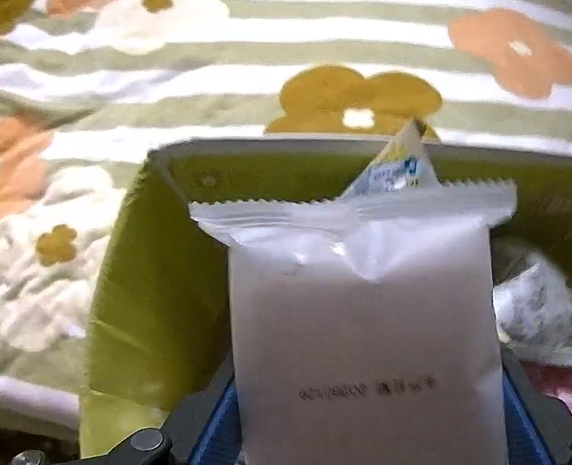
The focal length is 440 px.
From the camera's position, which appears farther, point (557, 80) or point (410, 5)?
point (410, 5)

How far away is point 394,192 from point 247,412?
2.44 inches

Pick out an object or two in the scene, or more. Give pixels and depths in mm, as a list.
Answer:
- white pouch (366, 378): 86 mm

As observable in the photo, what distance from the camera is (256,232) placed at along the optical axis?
4.10 inches

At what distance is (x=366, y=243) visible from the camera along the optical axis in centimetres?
9.7

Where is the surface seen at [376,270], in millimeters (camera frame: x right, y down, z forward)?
(19, 8, 92)

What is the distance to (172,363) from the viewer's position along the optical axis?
0.797 ft

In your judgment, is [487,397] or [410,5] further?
[410,5]

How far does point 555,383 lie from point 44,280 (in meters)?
0.56

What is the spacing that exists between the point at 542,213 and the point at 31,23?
3.304 feet

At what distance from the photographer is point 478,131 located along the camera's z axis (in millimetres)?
645

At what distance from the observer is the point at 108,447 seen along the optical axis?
16.6cm

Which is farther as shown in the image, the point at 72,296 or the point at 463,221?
the point at 72,296

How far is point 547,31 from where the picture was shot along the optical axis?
2.560 feet

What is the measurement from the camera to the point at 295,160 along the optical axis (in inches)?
8.88

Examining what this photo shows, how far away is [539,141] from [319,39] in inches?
16.83

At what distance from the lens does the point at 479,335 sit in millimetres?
88

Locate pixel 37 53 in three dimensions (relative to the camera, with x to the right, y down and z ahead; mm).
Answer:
(-519, -351, 739)
